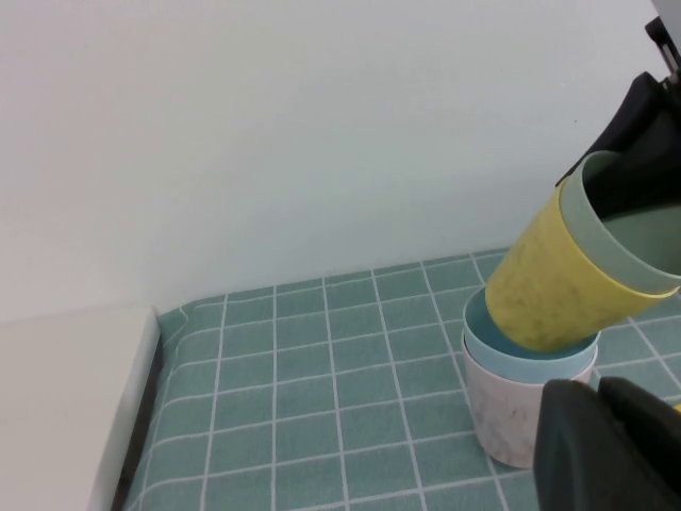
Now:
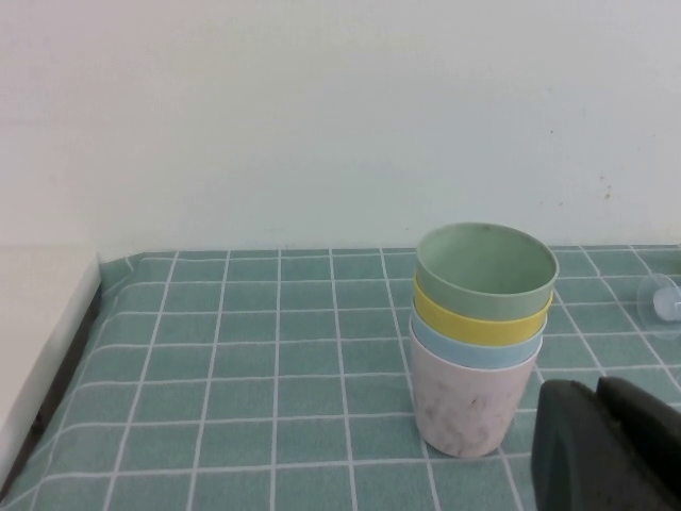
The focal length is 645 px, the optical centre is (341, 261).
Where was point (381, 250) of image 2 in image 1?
[422, 263]
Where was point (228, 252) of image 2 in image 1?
[274, 288]
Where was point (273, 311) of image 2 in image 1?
[326, 342]
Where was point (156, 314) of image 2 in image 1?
[216, 361]
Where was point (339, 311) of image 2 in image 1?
[389, 333]
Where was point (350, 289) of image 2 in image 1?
[397, 308]
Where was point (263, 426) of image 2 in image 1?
[331, 462]
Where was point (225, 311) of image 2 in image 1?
[279, 349]
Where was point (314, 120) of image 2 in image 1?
[337, 151]
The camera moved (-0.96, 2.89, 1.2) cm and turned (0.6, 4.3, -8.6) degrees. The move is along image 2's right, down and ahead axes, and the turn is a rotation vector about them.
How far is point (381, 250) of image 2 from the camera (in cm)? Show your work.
Same point in image 1: (422, 263)
Lens distortion: small
Without the rotation = (422, 263) rotated by (-0.6, -4.3, 8.6) degrees = (372, 278)
Disparity in y = 278 - 250 = 28 px
Pixels from centre = 278 - 261 = 17 px
Depth = (focal length * move down - pixels from centre * move ahead) / disparity = (645 * 2.89 - 17 * 1.2) / 28 = (1864.05 - 20.4) / 28 = 1843.65 / 28 = 65.8 cm
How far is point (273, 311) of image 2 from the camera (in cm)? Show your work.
Same point in image 1: (326, 342)
Lens distortion: small
Without the rotation = (326, 342) rotated by (-0.6, -4.3, 8.6) degrees = (265, 342)
Disparity in y = 342 - 311 = 31 px
Pixels from centre = 342 - 261 = 81 px
Depth = (focal length * move down - pixels from centre * move ahead) / disparity = (645 * 2.89 - 81 * 1.2) / 31 = (1864.05 - 97.2) / 31 = 1766.85 / 31 = 57.0 cm
